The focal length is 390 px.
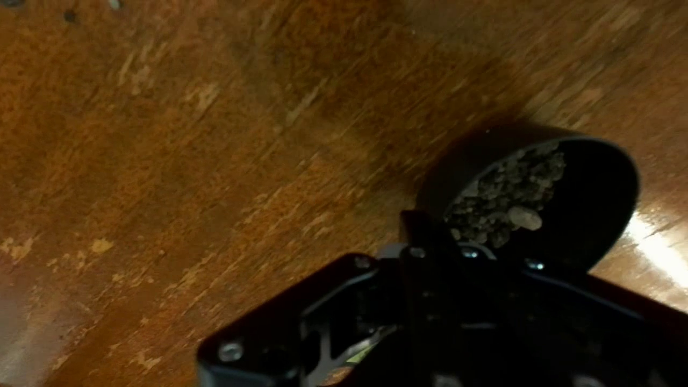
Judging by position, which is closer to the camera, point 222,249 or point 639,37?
point 639,37

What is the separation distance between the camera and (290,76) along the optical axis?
0.526ft

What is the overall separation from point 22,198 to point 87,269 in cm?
5.2

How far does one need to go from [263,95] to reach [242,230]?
0.256 feet

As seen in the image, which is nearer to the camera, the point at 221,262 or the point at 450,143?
the point at 450,143

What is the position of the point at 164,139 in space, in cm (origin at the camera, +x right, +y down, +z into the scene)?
(-8.1, -2.4, 17.4)

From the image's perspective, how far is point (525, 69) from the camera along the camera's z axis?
0.164 meters

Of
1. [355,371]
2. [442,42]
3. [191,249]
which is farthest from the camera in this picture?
[191,249]

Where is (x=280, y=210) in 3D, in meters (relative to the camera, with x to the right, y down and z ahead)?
(-0.034, 0.008, 0.203)

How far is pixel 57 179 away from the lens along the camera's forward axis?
18.1 centimetres

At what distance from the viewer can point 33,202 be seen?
188 mm

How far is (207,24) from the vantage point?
0.480 feet

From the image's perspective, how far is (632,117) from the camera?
18.2cm

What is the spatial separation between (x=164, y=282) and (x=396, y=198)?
0.143 m

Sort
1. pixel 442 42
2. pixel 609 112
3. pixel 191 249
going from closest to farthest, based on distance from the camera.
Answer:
1. pixel 442 42
2. pixel 609 112
3. pixel 191 249

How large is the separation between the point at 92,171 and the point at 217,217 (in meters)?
0.059

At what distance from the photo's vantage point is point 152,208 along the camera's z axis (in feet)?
0.644

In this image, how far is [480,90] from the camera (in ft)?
0.553

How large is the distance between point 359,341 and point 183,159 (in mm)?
116

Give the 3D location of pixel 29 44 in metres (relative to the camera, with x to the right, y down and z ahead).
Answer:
(-0.117, -0.056, 0.146)

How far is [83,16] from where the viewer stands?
14.1 cm

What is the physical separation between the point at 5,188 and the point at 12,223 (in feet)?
0.071

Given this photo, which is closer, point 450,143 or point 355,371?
point 355,371
